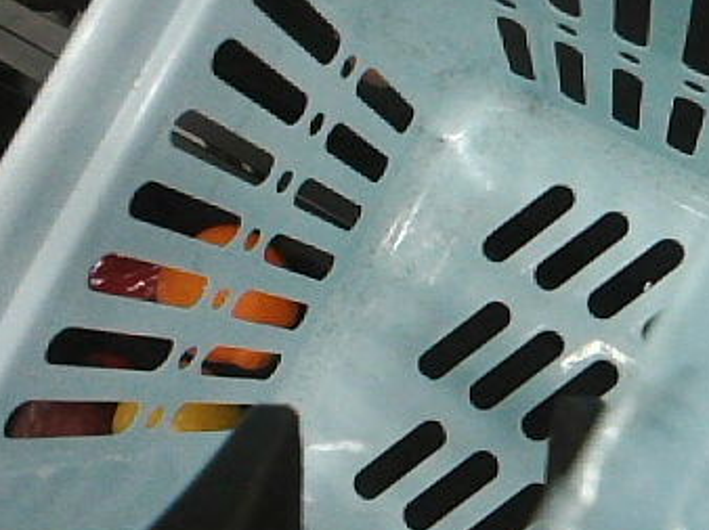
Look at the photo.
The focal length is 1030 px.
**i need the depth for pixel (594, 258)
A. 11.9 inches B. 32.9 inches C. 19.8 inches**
A

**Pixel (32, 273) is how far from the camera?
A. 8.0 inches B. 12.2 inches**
A

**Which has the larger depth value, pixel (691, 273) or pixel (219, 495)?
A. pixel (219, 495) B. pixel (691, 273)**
A

